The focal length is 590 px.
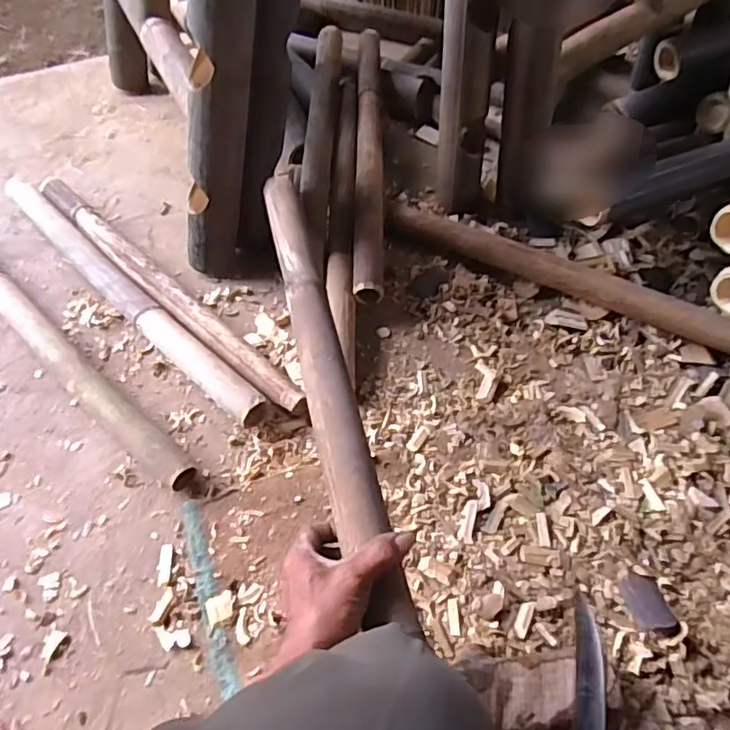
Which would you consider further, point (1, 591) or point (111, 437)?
point (111, 437)

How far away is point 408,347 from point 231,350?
255 mm

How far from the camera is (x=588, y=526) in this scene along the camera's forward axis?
70.5cm

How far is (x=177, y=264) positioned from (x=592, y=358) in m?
0.655

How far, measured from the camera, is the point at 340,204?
951mm

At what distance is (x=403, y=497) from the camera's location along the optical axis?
2.382 feet

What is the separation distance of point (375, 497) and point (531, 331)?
0.458 m

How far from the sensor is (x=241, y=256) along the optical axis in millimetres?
966

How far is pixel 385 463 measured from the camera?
29.49 inches

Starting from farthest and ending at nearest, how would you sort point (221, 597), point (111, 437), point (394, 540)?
point (111, 437), point (221, 597), point (394, 540)

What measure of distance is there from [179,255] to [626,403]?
718 millimetres

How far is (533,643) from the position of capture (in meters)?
0.631

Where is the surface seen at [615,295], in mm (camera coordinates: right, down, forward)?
(362, -100, 855)

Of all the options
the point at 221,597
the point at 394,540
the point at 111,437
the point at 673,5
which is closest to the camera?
the point at 394,540

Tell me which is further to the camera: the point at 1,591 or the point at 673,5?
the point at 673,5

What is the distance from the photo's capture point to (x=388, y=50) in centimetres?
128.7

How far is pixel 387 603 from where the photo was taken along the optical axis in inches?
18.55

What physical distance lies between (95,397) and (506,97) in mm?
721

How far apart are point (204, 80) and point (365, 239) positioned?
0.303 metres

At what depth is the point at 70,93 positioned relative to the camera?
1.261m

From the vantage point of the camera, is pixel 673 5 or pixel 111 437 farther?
pixel 673 5

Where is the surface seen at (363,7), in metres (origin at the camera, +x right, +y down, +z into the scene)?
(-0.004, -0.757, 1.254)

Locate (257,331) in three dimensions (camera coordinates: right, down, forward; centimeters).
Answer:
(-16.2, -5.1, 88.7)
